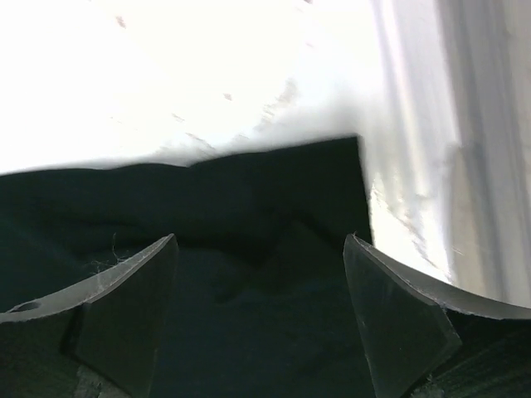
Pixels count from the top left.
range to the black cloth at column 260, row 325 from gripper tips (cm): 11.7
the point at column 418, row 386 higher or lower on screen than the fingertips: lower
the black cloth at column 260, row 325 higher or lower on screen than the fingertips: lower
